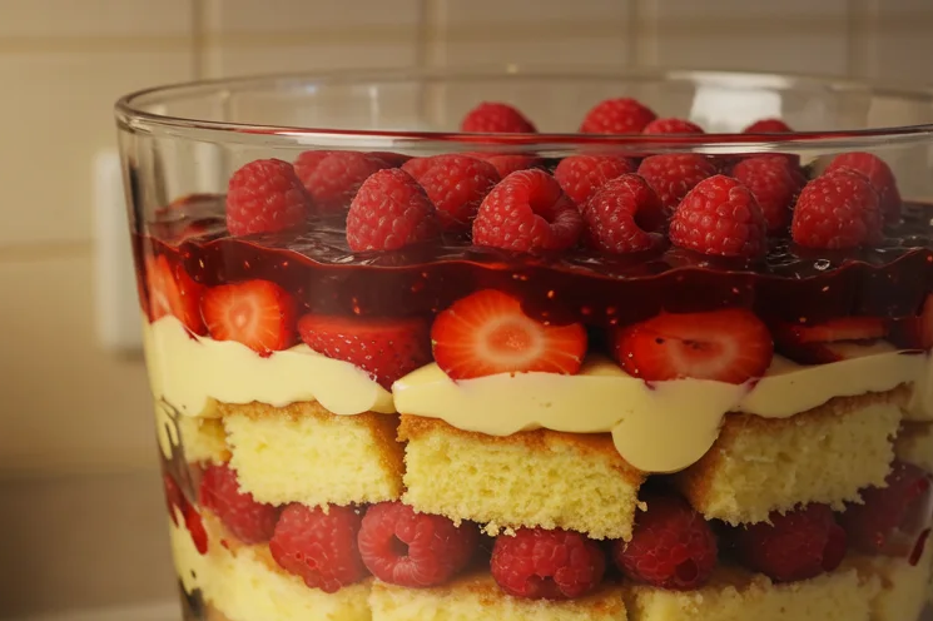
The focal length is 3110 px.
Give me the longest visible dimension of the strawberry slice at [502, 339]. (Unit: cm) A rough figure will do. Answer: 3
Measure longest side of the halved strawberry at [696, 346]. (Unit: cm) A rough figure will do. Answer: 3
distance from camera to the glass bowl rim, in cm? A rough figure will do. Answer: 66
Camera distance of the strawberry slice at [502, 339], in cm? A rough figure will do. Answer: 66
